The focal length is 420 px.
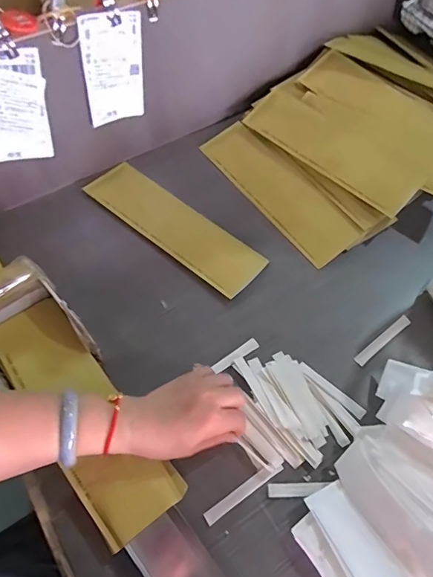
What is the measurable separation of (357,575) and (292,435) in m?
0.134

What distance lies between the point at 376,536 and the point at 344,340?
0.699 ft

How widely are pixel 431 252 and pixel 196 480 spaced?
41.7 centimetres

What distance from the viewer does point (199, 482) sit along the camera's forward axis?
42.9 centimetres

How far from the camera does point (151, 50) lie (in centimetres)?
54.4

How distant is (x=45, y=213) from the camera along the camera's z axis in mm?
623

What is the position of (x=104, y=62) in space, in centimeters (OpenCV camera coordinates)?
(-13.1, -26.9, 52.8)

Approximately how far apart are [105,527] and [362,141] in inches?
22.51

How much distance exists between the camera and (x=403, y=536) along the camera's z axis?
34.2 centimetres

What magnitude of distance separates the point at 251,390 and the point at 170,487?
0.128 m

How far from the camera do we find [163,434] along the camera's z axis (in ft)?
1.252

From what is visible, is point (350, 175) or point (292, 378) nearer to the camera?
point (292, 378)

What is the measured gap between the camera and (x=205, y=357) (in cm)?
50.0

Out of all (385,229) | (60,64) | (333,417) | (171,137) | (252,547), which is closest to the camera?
(252,547)

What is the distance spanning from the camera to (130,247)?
0.558m

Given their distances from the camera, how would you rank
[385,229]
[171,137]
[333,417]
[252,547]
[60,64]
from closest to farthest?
[252,547] → [333,417] → [60,64] → [385,229] → [171,137]

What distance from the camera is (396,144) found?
569mm

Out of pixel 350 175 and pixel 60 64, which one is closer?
pixel 60 64

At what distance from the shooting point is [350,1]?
62.1cm

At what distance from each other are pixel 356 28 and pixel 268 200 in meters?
0.346

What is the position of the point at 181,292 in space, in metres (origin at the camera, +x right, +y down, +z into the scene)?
(-0.042, 0.006, 0.542)

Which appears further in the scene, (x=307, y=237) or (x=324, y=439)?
(x=307, y=237)

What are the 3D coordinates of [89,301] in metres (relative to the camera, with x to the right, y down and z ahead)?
(-0.156, 0.017, 0.545)
